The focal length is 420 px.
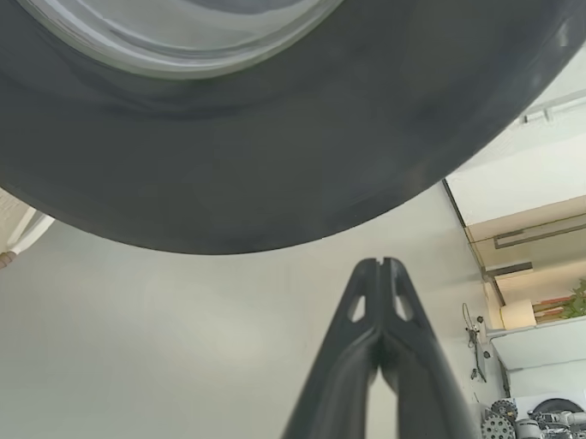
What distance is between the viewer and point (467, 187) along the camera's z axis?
13.173 feet

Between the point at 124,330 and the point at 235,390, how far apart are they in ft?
0.797

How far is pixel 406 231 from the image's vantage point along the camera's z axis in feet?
6.671

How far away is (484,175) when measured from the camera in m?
3.858

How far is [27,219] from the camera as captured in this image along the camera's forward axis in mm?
474

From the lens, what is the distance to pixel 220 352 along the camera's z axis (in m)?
0.793

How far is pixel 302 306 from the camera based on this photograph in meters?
1.063

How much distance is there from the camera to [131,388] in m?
0.635

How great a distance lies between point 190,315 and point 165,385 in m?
0.124

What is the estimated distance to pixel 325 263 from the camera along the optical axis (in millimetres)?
1235

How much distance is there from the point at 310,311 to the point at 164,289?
1.452 feet

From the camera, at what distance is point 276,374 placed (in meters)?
0.899

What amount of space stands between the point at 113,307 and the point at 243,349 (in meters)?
0.277

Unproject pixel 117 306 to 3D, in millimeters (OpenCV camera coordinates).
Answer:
(-247, 127, 663)

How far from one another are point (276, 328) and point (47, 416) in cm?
48.0

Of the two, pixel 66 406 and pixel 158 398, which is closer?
pixel 66 406

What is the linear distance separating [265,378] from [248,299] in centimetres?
16.0

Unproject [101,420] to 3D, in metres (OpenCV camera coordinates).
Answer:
(-0.239, 0.257, 0.586)

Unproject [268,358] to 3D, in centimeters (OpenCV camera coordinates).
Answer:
(-4.6, 29.0, 89.5)
